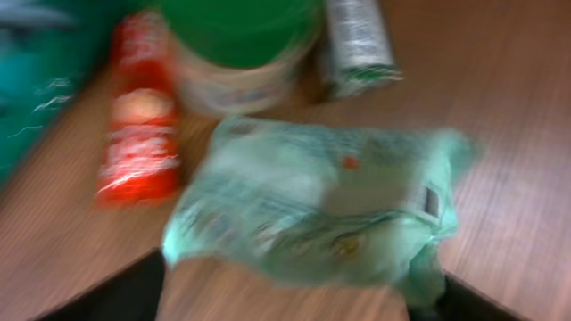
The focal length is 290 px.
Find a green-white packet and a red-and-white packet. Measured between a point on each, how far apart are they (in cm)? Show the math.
Green-white packet: at (316, 201), depth ≈ 15.0 cm
Red-and-white packet: at (139, 168), depth ≈ 14.2 cm
Difference in the image plane ≈ 9.0 cm
Depth difference = 15.0 - 14.2 = 0.8 cm
Distance = √(difference in the image plane² + depth difference²) = √(9.0² + 0.8²) = 9.0 cm
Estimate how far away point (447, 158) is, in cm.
18.0
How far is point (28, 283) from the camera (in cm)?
14.1
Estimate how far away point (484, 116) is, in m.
0.197
